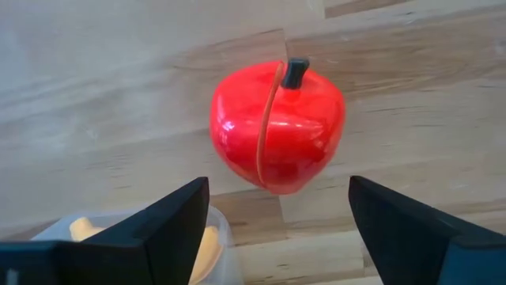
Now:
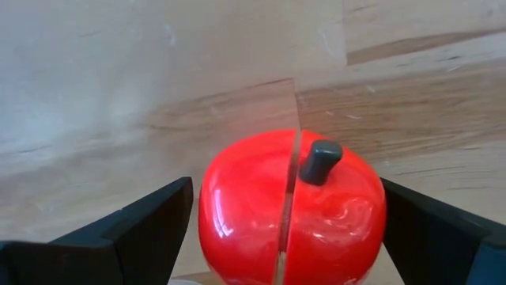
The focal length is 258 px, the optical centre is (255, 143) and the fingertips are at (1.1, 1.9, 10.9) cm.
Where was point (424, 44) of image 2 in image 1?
[386, 2]
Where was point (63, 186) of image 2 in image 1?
[107, 116]
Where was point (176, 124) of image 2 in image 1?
[193, 65]
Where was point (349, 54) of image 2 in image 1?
[327, 9]
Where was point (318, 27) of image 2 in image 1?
out of view
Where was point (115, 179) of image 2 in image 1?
[146, 110]
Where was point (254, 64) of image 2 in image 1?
[254, 17]
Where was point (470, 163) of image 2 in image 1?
[428, 103]
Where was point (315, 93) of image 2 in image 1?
[300, 41]
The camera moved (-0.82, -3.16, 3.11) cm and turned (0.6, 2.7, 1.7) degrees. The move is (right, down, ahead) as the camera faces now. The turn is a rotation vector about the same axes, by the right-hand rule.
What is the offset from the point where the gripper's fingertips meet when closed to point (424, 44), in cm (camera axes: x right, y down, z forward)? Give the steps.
In image 1: (386, 2)
Lens distortion: small
Corrected for the turn = (386, 2) rotated by (-0.6, -2.7, -1.7) degrees = (366, 5)
Shift in x = 366 - 424 = -58 px
Pixels from centre = 366 - 255 = 111 px
Depth = (focal length * move right - pixels from centre * move ahead) / shift = (258 * (-0.82) - 111 * 3.11) / (-58) = (-211.56 - 345.21) / (-58) = -556.77 / (-58) = 9.6 cm
Right of the camera = (x - centre x) * depth / focal length = (424 - 255) * 9.6 / 258 = 6.3 cm
Down from the camera = (y - centre y) * depth / focal length = (44 - 143) * 9.6 / 258 = -3.7 cm
Offset = (right, down, depth) - fingertips = (6.3, -3.7, 9.6) - (1.1, 1.9, 10.9) = (5.2, -5.6, -1.3) cm
Would closing now pinch that exact spot? no
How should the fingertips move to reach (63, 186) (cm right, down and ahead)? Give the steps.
In image 1: (107, 116)
Lens distortion: small
Corrected for the turn = (107, 116) rotated by (-0.6, -2.7, -1.7) degrees = (90, 123)
Shift in y = 123 - 186 = -63 px
Pixels from centre = 123 - 143 = -20 px
Depth = (focal length * move down - pixels from centre * move ahead) / shift = (258 * (-3.16) - (-20) * 3.11) / (-63) = (-815.28 - (-62.2)) / (-63) = -753.08 / (-63) = 12.0 cm
Right of the camera ≈ -9.1 cm
Down from the camera ≈ 2.0 cm
Offset = (right, down, depth) - fingertips = (-9.1, 2.0, 12.0) - (1.1, 1.9, 10.9) = (-10.2, 0.1, 1.1) cm
Would closing now pinch that exact spot? no
